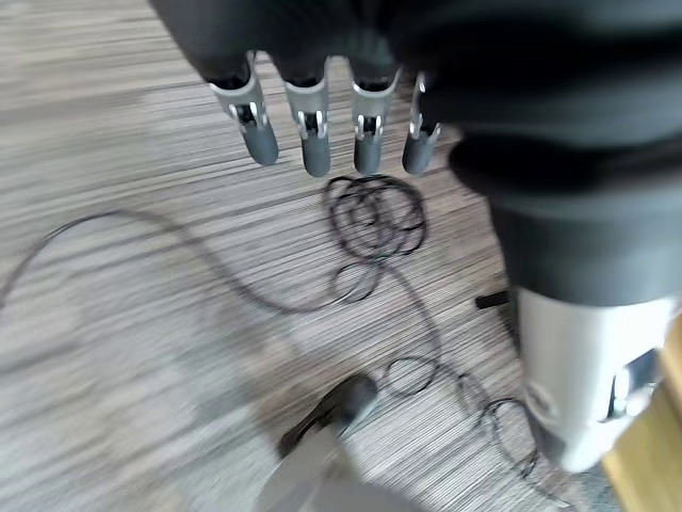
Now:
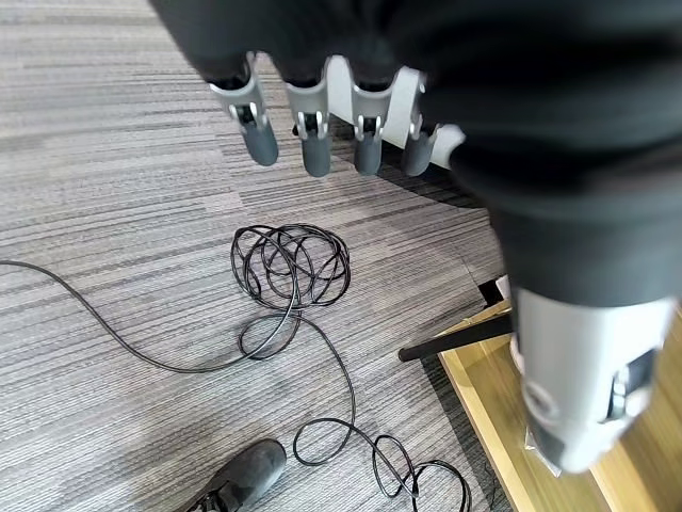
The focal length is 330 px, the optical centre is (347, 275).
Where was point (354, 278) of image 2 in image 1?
[431, 228]
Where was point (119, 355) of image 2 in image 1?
[233, 297]
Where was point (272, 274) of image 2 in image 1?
[357, 224]
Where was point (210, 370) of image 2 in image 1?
[310, 311]
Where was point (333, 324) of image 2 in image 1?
[413, 272]
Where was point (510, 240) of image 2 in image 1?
on the gripper
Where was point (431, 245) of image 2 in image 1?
hidden
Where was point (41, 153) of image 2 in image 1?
[140, 107]
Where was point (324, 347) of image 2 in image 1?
[406, 293]
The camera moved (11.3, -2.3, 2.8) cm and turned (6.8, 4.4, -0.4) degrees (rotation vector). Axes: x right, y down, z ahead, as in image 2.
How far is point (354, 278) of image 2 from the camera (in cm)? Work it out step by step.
Match in image 1: (431, 228)
Lens distortion: small
Corrected for the turn = (431, 228) rotated by (-6.8, -4.4, 0.4) degrees = (404, 268)
Disparity in x = 404 − 354 = 50 px
Pixels from centre = 404 − 347 = 57 px
Depth = (focal length × move right − pixels from centre × move ahead) ÷ disparity = (330 × 11.3 − 57 × 2.8) ÷ 50 = (3729 − 159.6) ÷ 50 = 3569.4 ÷ 50 = 71.4 cm
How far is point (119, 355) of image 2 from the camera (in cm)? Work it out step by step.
Match in image 1: (233, 297)
Lens distortion: small
Corrected for the turn = (233, 297) rotated by (-6.8, -4.4, 0.4) degrees = (201, 337)
Disparity in x = 201 − 119 = 82 px
Pixels from centre = 201 − 347 = -146 px
Depth = (focal length × move right − pixels from centre × move ahead) ÷ disparity = (330 × 11.3 − (-146) × 2.8) ÷ 82 = (3729 − (-408.8)) ÷ 82 = 4137.8 ÷ 82 = 50.5 cm
